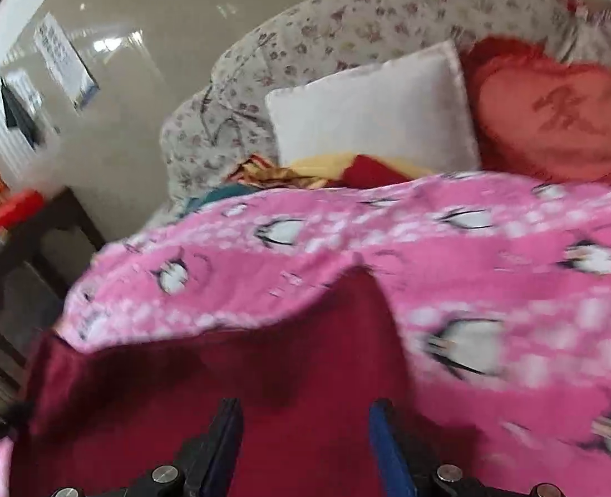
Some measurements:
Question: What is the distance between the camera and the surface at (402, 79)? Roughly is fine.
Answer: The distance from the camera to the surface at (402, 79) is 0.56 m.

Question: Depth check: which is nearer the camera, the surface at (294, 237) or the surface at (541, 451)?
Answer: Depth-wise, of the surface at (294, 237) and the surface at (541, 451), the nearer is the surface at (541, 451).

Question: the camera and the surface at (282, 102) less than 1 m apart? True or false?
Answer: True

Question: I need to know which of the surface at (120, 173) and the surface at (177, 110) is farther from the camera.
Answer: Of the pair the surface at (120, 173) and the surface at (177, 110), the one farther out is the surface at (120, 173).

Question: What's the distance to the surface at (287, 212) from the camera position? Roughly is fine.
Answer: The surface at (287, 212) is at a depth of 0.39 m.

